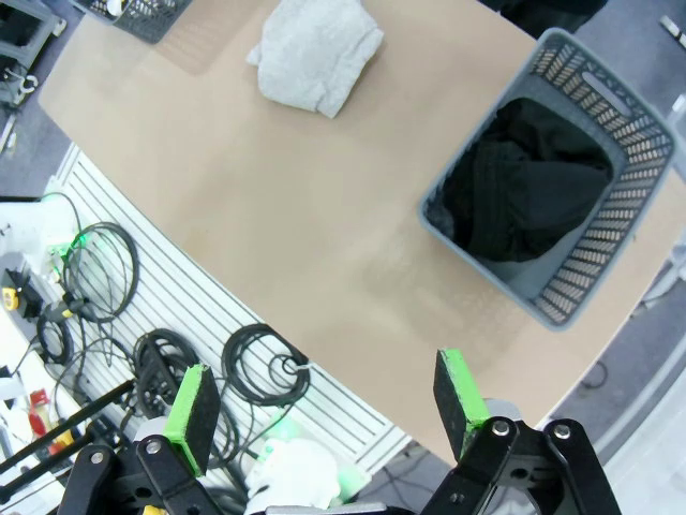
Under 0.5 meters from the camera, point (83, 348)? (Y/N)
N
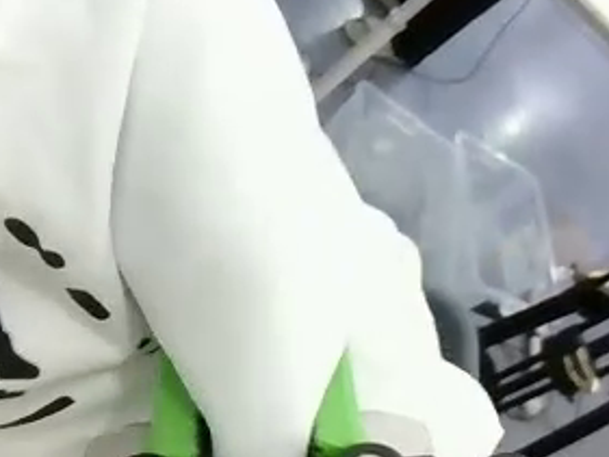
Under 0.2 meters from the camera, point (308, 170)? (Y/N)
Y
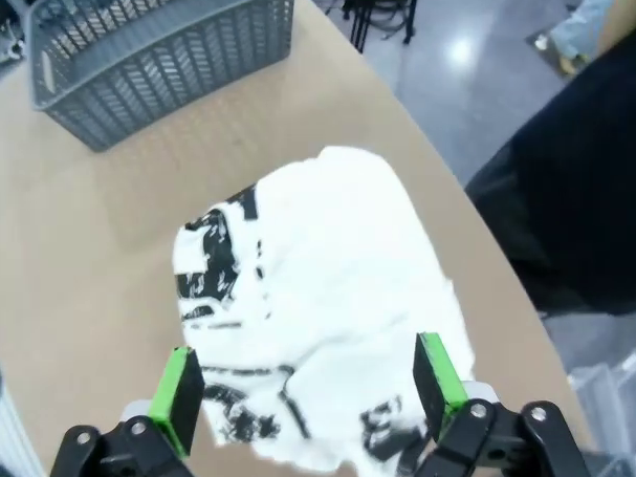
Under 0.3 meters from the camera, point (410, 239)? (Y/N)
Y
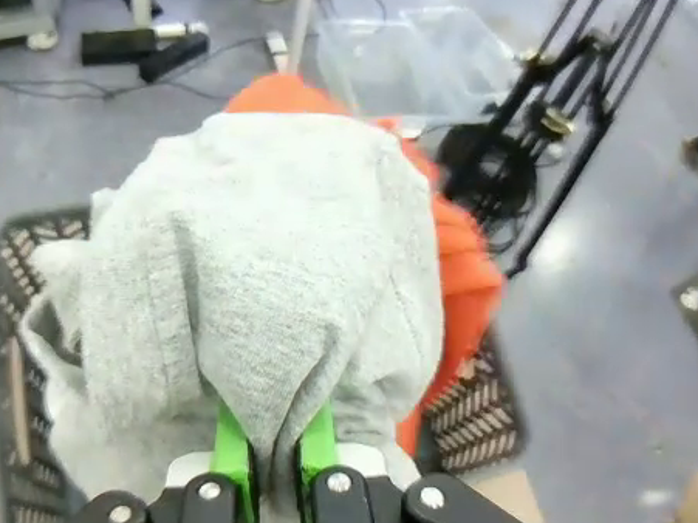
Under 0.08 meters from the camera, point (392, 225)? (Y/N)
N
